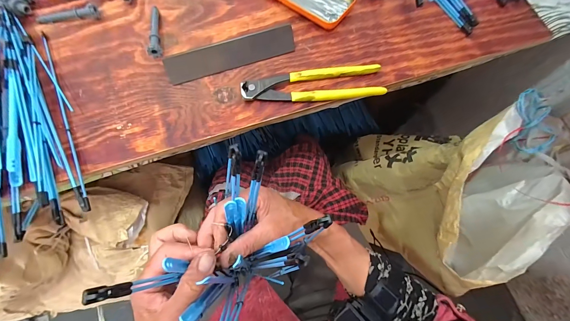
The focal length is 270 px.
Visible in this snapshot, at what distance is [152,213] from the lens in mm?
670

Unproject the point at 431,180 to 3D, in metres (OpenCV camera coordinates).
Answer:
(0.344, 0.046, 0.626)

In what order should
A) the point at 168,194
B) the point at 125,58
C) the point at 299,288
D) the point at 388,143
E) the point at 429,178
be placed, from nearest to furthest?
1. the point at 125,58
2. the point at 299,288
3. the point at 429,178
4. the point at 168,194
5. the point at 388,143

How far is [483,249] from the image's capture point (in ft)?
1.89

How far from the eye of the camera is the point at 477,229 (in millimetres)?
583

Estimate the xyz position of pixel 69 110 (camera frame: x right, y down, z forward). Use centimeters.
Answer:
(-30.5, -7.0, 37.7)

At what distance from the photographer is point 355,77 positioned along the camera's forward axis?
1.305ft

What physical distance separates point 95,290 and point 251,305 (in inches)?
14.11

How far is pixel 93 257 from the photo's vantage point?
70.0 centimetres

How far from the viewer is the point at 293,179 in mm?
582

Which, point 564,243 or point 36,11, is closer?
point 36,11

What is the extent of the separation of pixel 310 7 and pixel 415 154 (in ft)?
1.30

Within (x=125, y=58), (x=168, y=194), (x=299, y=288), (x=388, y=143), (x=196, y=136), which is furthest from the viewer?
(x=388, y=143)

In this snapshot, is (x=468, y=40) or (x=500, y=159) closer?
(x=468, y=40)

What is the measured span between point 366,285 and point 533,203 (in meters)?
0.39

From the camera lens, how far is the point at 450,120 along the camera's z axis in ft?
3.34

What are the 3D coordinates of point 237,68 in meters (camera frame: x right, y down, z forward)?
(-0.072, -0.139, 0.405)

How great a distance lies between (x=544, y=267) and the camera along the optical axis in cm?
83.6

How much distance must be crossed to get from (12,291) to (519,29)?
117.3cm

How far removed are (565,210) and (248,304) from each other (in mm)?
541

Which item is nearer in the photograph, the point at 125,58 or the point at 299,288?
the point at 125,58

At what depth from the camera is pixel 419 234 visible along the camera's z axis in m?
0.74

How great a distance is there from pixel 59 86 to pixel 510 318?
1496mm
